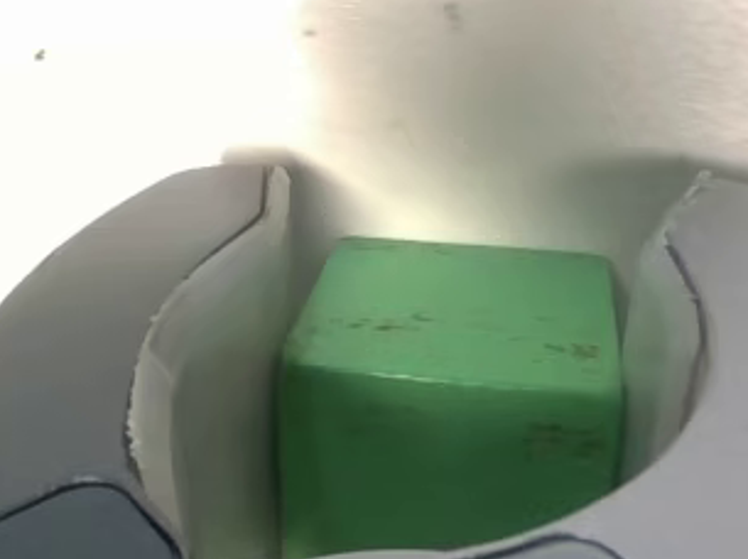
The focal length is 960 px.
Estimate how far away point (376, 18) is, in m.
0.137
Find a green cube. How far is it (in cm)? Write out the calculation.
Position in the image: (447, 386)
Endpoints: (278, 398), (621, 398)
Apparent size = 621 − 278 = 343 px
Physical size ≈ 4.0 cm
Depth = focal length × physical size / apparent size = 960 × 4.0 / 343 = 11.2 cm
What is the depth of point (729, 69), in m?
0.129
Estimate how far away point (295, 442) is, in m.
0.118
